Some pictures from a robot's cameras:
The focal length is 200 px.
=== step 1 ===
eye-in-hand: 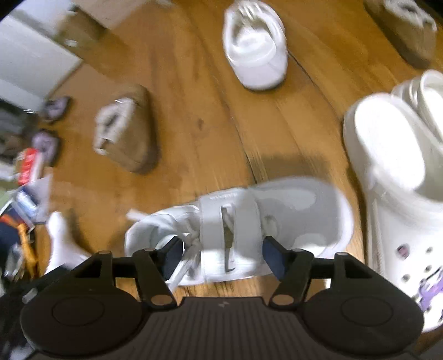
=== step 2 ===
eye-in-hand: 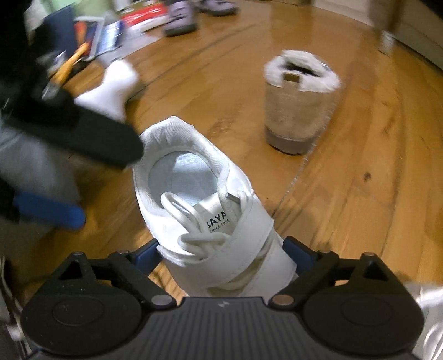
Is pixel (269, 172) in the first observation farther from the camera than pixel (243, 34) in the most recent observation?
no

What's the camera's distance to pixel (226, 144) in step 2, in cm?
28.4 centimetres

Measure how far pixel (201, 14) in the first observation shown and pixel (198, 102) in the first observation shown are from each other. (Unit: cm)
37.7 centimetres

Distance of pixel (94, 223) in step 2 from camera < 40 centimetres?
yes

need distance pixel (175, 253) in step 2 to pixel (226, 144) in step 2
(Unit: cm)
20.7 centimetres

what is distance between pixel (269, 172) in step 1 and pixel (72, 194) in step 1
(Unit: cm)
52.6 centimetres

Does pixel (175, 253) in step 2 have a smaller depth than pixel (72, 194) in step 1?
yes

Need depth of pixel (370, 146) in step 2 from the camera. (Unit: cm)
26.4 centimetres

